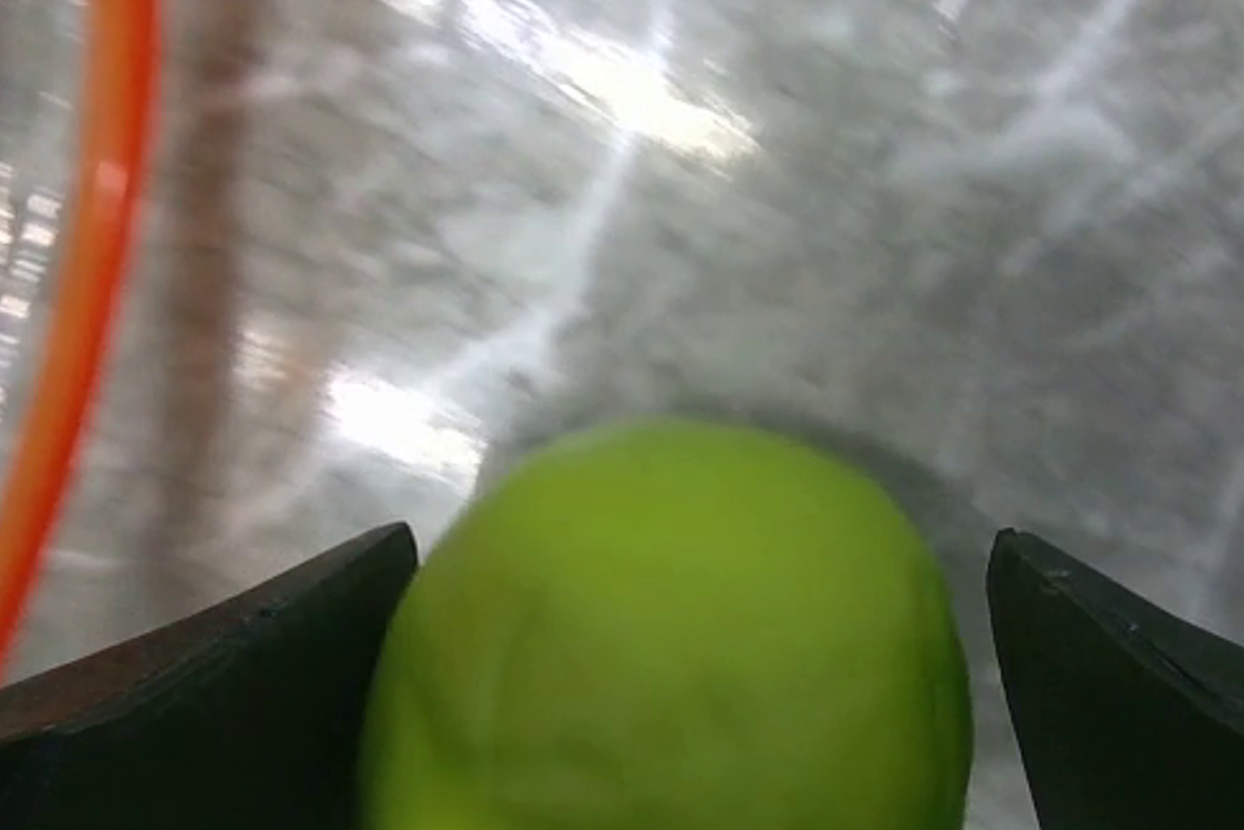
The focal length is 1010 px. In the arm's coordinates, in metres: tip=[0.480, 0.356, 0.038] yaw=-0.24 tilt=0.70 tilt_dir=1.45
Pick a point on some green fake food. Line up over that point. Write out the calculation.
Green fake food: at (677, 769)
Spot straight below the gripper: (698, 552)
Offset right in the image ~ 0.005 m (measured in the arm's xy plane; from this camera angle, the point appears left of the landing spot)
Offset up in the image ~ -0.007 m
Image right, in the arm's axes = (cos(yaw), sin(yaw)) = (cos(-0.24), sin(-0.24)) = (0.971, -0.238)
Image up, in the arm's axes = (-sin(yaw), cos(yaw)) = (0.238, 0.971)
Move = offset right * image right + offset up * image up = 0.005 * (0.971, -0.238) + (-0.007) * (0.238, 0.971) = (0.003, -0.008) m
New position = tip + move = (0.480, 0.356) + (0.003, -0.008) = (0.483, 0.348) m
Length of the move = sqrt(0.003**2 + (-0.008)**2) = 0.009 m
Lined up before the move (within 0.02 m)? 0.009 < 0.02, so yes
